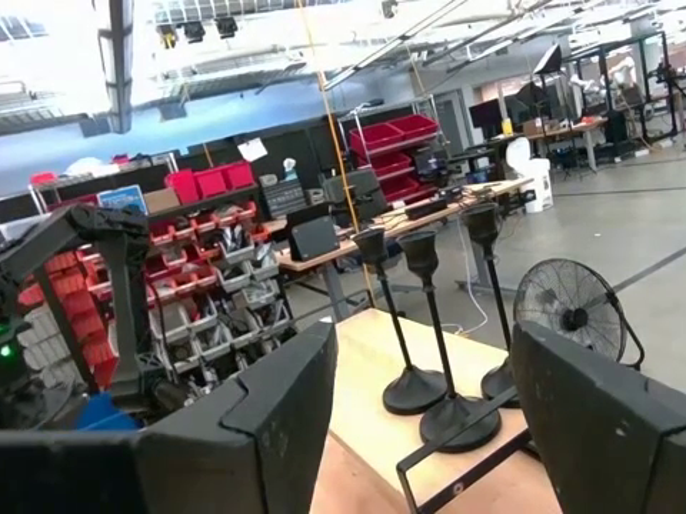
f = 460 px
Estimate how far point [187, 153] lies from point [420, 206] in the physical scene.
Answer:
2.87 m.
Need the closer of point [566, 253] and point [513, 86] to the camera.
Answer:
Point [566, 253].
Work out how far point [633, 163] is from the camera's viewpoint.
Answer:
5.66 m.
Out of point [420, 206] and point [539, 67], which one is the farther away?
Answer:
Point [539, 67].
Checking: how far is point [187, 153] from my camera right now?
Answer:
4.77 m.
